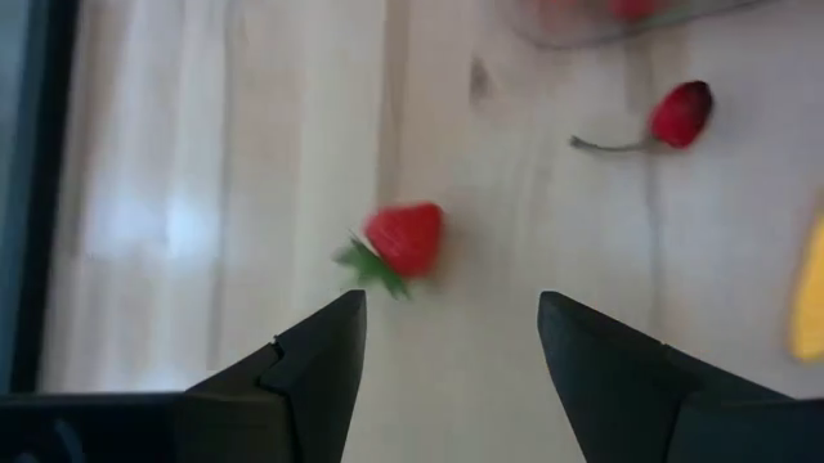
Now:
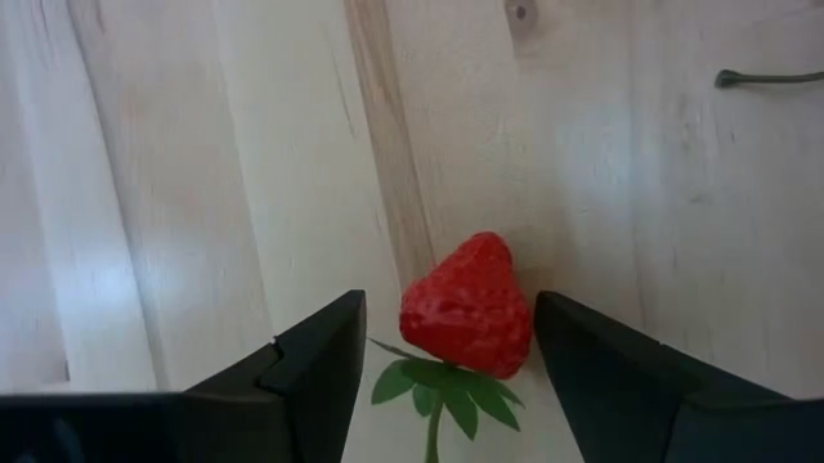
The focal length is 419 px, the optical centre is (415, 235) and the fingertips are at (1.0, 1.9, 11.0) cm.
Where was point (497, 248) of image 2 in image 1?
[433, 212]
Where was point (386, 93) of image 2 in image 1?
[394, 116]
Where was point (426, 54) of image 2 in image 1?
[422, 93]
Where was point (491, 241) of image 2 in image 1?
[431, 208]
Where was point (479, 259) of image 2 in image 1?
[421, 216]
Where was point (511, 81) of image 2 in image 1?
[465, 117]
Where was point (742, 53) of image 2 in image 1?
[590, 128]
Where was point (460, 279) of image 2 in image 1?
[407, 223]
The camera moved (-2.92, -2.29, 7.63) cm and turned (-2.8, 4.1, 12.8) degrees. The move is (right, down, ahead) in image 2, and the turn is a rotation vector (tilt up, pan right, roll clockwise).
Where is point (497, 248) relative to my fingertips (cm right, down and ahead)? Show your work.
In image 1: (433, 212)
Lens distortion: small
Corrected for the turn = (433, 212) rotated by (2.8, -4.1, -12.8) degrees = (395, 191)
Shift in x = 395 - 497 = -102 px
Pixels from centre = 395 - 415 = -20 px
Depth = (focal length * move right - pixels from centre * move ahead) / shift = (419 * (-2.92) - (-20) * 7.63) / (-102) = (-1223.48 - (-152.6)) / (-102) = -1070.88 / (-102) = 10.5 cm
Right of the camera = (x - centre x) * depth / focal length = (497 - 415) * 10.5 / 419 = 2.1 cm
Down from the camera = (y - centre y) * depth / focal length = (248 - 235) * 10.5 / 419 = 0.3 cm
Offset = (right, down, depth) - fingertips = (2.1, 0.3, 10.5) - (1.0, 1.9, 11.0) = (1.1, -1.6, -0.5) cm
Would the fingertips close on that exact spot? maybe
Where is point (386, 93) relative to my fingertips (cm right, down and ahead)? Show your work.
In image 1: (394, 116)
Lens distortion: small
Corrected for the turn = (394, 116) rotated by (2.8, -4.1, -12.8) degrees = (335, 104)
Shift in x = 335 - 386 = -51 px
Pixels from centre = 335 - 415 = -80 px
Depth = (focal length * move right - pixels from centre * move ahead) / shift = (419 * (-2.92) - (-80) * 7.63) / (-51) = (-1223.48 - (-610.4)) / (-51) = -613.08 / (-51) = 12.0 cm
Right of the camera = (x - centre x) * depth / focal length = (386 - 415) * 12.0 / 419 = -0.8 cm
Down from the camera = (y - centre y) * depth / focal length = (93 - 235) * 12.0 / 419 = -4.1 cm
Offset = (right, down, depth) - fingertips = (-0.8, -4.1, 12.0) - (1.0, 1.9, 11.0) = (-1.8, -6.0, 1.0) cm
Would the fingertips close on that exact spot? no
